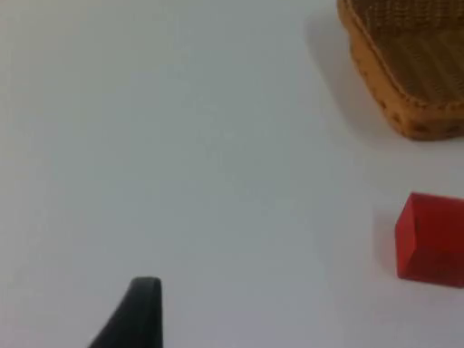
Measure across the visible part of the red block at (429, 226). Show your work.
Actual size ≈ 6.5 cm
Edges: (429, 195), (429, 282)
Size in the image = 282 - 195 = 87 px
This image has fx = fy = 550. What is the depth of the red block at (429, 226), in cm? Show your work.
Distance = focal length * actual size / size in the image = 550 * 6.5 / 87 = 41.1 cm
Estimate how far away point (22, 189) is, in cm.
49.4
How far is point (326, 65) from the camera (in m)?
0.59
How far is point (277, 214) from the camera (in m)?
0.47
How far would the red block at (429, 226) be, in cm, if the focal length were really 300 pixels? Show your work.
Distance = focal length * actual size / size in the image = 300 * 6.5 / 87 = 22.4 cm
